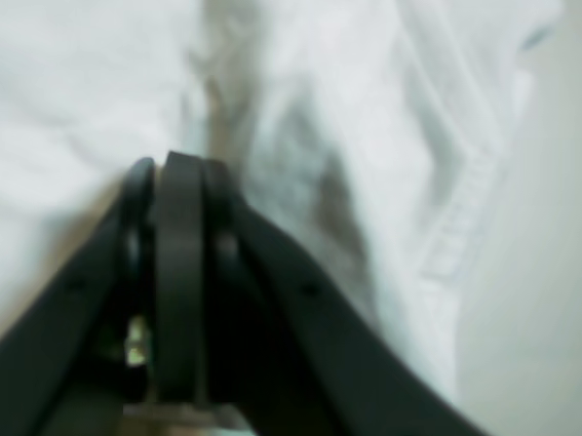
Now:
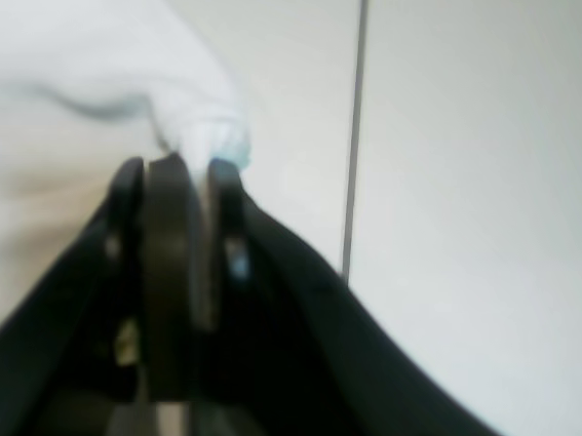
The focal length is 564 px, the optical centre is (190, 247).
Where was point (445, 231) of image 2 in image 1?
out of view
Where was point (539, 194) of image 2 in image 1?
out of view
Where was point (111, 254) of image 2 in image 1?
on the gripper
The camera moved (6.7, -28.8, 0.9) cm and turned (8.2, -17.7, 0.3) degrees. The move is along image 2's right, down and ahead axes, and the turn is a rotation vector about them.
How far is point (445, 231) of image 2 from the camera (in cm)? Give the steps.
Match in image 1: out of view, so can't triangulate
Depth ~ 11.4 cm
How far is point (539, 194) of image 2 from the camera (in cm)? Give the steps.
Match in image 1: out of view, so can't triangulate
Depth ~ 11.1 cm
